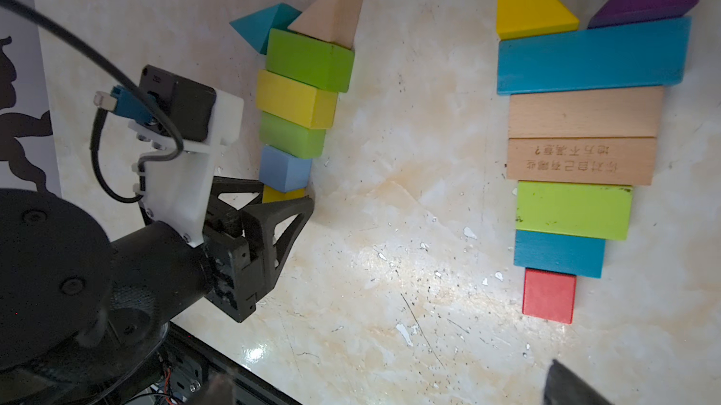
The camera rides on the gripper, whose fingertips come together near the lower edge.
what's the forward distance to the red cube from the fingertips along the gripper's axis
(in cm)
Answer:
Roughly 10.2 cm.
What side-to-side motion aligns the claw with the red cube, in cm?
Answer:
10.1 cm right or so.
